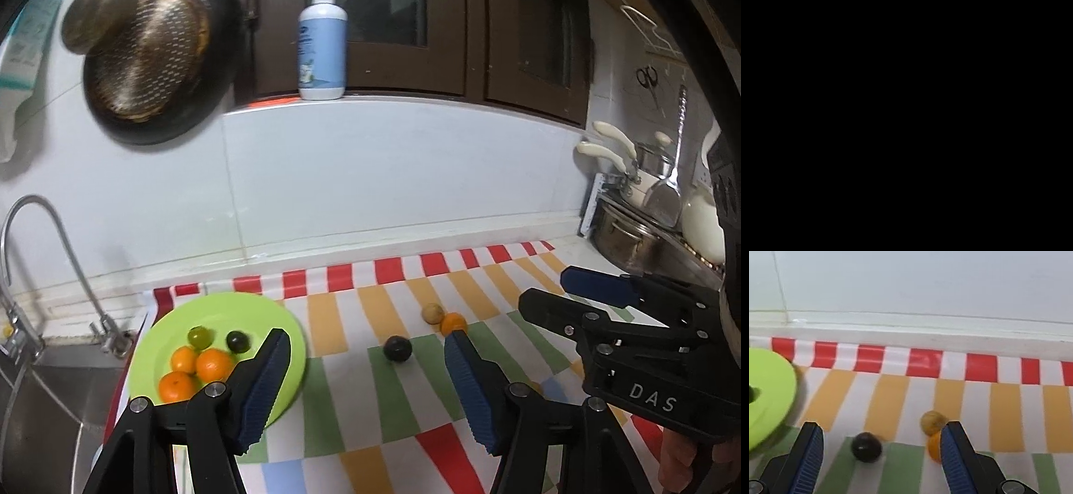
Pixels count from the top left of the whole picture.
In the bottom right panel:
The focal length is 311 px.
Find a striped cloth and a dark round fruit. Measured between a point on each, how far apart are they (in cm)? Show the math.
Striped cloth: at (1028, 453), depth ≈ 27.4 cm
Dark round fruit: at (867, 446), depth ≈ 27.8 cm
Gap in the image plane ≈ 16.1 cm
Depth gap = 27.8 − 27.4 = 0.4 cm
Straight-line distance = √(gap in the image plane² + depth gap²) = √(16.1² + 0.4²) = 16.1 cm
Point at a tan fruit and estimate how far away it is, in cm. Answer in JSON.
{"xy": [932, 420], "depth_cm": 29.8}
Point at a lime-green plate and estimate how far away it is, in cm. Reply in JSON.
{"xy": [771, 396], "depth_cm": 35.9}
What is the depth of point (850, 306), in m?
0.414
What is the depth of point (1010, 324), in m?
0.377
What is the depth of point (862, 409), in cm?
34.9
